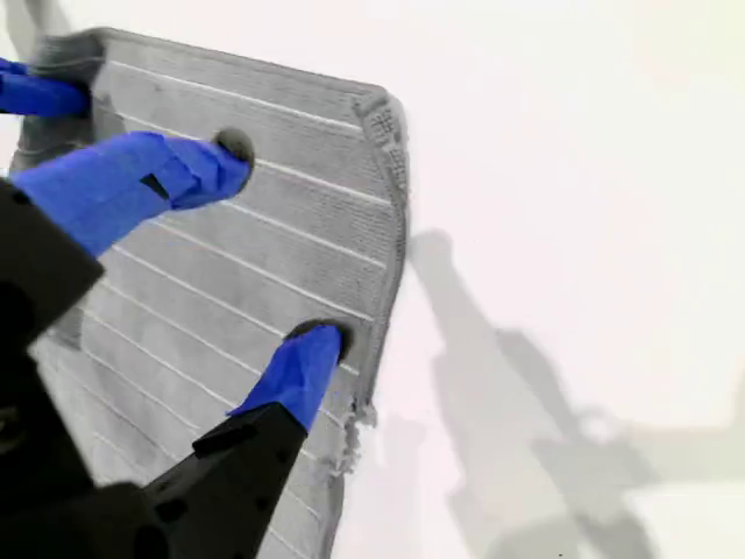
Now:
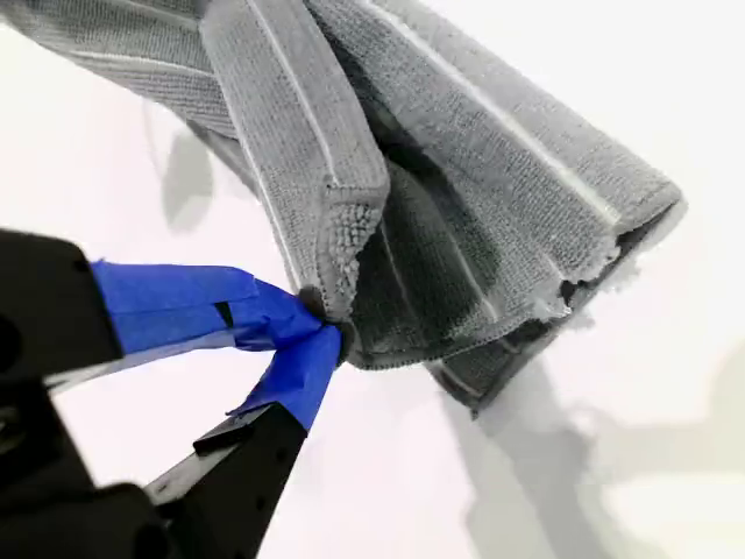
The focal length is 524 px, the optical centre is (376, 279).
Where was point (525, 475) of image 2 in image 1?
out of view
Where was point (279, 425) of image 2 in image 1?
on the gripper
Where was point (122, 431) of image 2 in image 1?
out of view
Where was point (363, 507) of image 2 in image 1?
out of view
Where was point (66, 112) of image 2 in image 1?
out of view
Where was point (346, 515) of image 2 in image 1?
out of view
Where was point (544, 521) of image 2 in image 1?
out of view
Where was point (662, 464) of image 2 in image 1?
out of view
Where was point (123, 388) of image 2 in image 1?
out of view
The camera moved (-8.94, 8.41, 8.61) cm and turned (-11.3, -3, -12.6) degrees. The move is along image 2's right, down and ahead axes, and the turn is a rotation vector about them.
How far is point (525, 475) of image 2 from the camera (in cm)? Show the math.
Match in image 1: out of view, so can't triangulate
Estimated depth ≈ 20.5 cm
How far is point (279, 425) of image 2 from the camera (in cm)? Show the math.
Match in image 1: it moves with the camera, so can't triangulate
Estimated depth ≈ 10.2 cm
